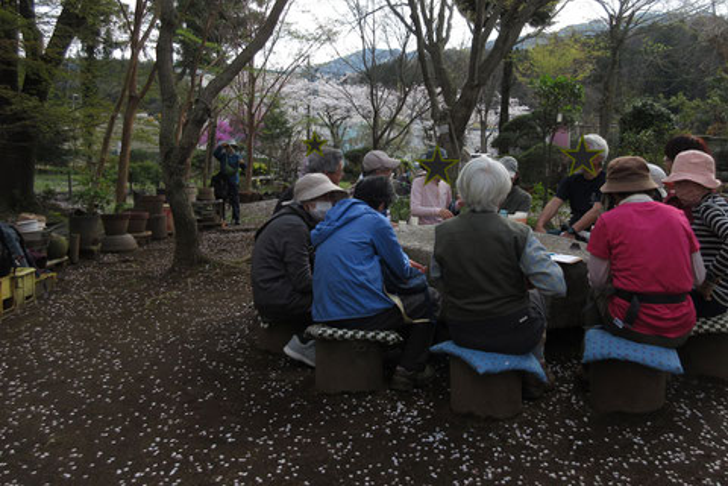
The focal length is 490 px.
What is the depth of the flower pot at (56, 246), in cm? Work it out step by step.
Edge pixels: (55, 233), (55, 259)
Real size ≈ 32.5 cm
Size in pixels = 259 - 233 = 26 px
Distance from the camera = focal length · real size / size in pixels = 490 · 32.5 / 26 = 612.5 cm
